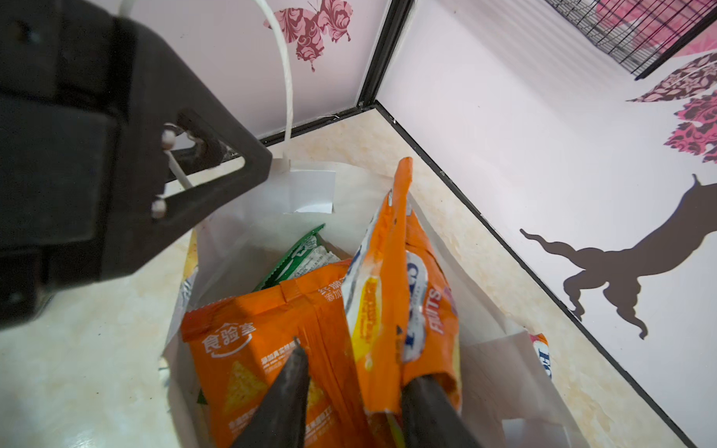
### Guess how far the spot at (140, 354) is from the lens. (in cm) Return JSON.
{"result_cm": 29.5}

### How much greater is the camera distance to the spot at (646, 320) than to the spot at (100, 253) in cm? Return JSON.
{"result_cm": 40.7}

### From where this photo was taken, how far away is the spot at (444, 351) in cm? Return JSON.
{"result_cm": 8.0}

### If I'm looking through this camera, how far away is the spot at (392, 137) in cm? Return JSON.
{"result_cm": 60.0}

